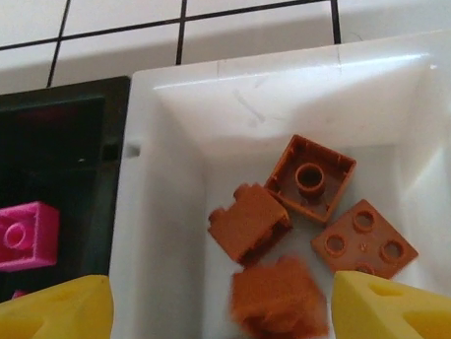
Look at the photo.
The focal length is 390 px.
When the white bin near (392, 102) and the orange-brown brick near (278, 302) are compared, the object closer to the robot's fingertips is the orange-brown brick.
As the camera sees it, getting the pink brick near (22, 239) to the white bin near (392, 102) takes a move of 17 centimeters right, 7 centimeters up and 6 centimeters back.
